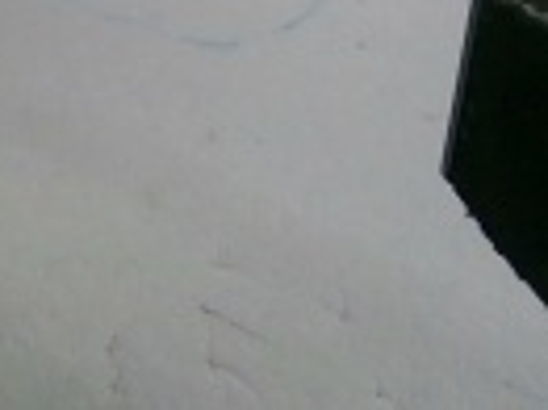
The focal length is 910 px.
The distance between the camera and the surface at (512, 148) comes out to 4 inches.
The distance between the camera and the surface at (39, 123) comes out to 8 inches.
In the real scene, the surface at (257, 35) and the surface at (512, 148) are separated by 5 inches, point to point.
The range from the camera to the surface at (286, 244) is 7 inches.
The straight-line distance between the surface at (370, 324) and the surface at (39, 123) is 3 inches.
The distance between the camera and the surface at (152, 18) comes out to 9 inches.
